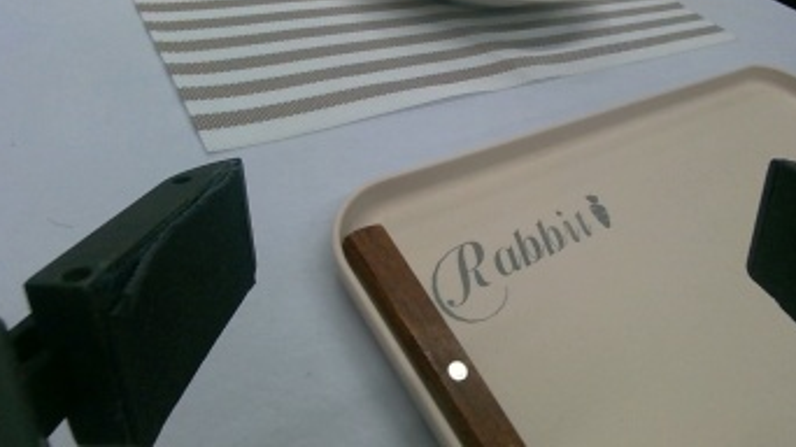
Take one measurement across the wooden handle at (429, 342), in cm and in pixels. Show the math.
Physical span ≈ 1.4 cm
Endpoints: (409, 356), (448, 331)
Apparent span = sqrt((448 - 409)^2 + (356 - 331)^2) = 46 px
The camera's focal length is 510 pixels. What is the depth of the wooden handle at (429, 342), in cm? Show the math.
Distance = focal length * physical span / apparent span = 510 * 1.4 / 46 = 15.5 cm
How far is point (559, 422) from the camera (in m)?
0.161
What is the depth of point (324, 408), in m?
0.149
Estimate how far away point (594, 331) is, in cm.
18.8
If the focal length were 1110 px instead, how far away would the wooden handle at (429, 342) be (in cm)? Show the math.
Distance = focal length * physical span / apparent span = 1110 * 1.4 / 46 = 33.8 cm
